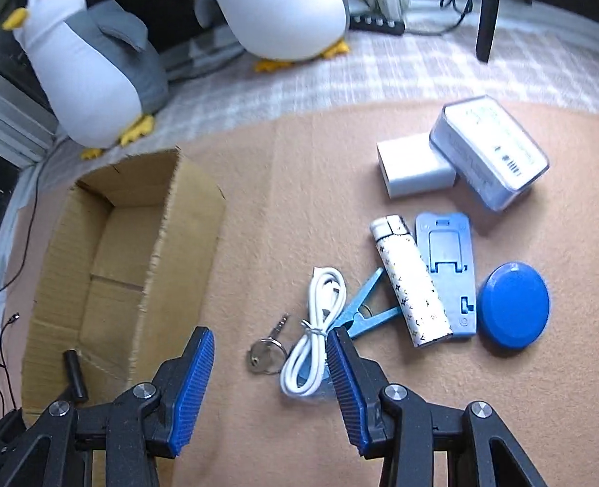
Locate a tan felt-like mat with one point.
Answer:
(557, 421)

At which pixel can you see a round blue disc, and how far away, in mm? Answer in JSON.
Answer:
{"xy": [513, 302], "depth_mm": 137}

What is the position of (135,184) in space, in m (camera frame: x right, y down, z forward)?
(-0.145, -0.054, 0.235)

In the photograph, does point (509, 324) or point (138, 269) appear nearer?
point (509, 324)

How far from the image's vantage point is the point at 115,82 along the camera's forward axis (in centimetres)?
26.6

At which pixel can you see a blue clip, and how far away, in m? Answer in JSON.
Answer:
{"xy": [368, 309], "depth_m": 0.174}

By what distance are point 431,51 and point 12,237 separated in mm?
763

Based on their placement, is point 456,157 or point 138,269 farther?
point 138,269

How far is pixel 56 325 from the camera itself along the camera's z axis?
21.5 cm

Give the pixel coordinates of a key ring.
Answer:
(265, 354)

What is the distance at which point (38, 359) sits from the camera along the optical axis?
189mm

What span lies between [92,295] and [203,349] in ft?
0.78

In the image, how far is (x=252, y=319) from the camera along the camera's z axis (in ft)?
0.64

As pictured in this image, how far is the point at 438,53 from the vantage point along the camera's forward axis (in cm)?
23.4

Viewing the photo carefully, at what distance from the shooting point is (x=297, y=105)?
258 millimetres

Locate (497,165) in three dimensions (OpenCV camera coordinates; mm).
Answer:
(113, -45, 138)

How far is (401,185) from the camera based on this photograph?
180 mm

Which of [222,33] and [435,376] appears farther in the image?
[222,33]

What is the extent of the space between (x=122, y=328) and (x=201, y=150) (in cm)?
18.5

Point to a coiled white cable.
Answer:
(312, 336)

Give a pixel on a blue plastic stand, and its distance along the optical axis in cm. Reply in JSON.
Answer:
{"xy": [445, 271], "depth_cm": 16.2}

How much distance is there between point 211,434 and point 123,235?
20.3cm

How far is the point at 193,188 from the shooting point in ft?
0.61
